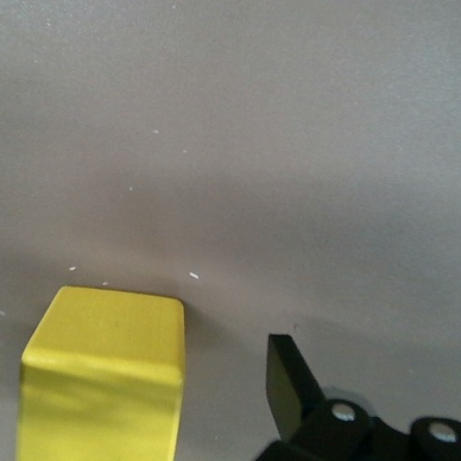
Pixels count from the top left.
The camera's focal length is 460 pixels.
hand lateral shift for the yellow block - 0.3 inches left.
